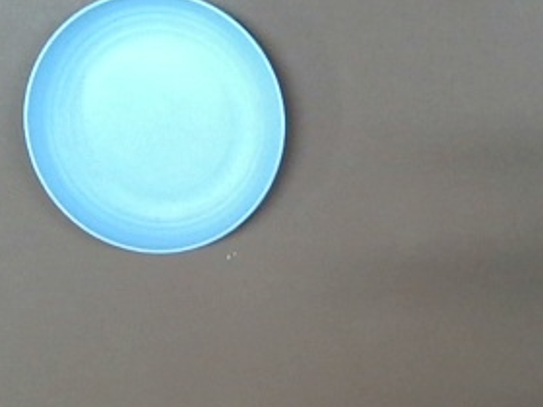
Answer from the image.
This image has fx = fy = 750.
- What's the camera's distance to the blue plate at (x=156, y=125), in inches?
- Roughly 23.4 inches.
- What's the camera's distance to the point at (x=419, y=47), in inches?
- Roughly 22.8 inches.
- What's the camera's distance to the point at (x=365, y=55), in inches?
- Roughly 23.0 inches.
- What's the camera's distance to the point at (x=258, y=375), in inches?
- Roughly 25.0 inches.
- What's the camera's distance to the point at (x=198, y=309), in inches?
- Roughly 24.7 inches.
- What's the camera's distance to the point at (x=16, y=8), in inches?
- Roughly 23.2 inches.
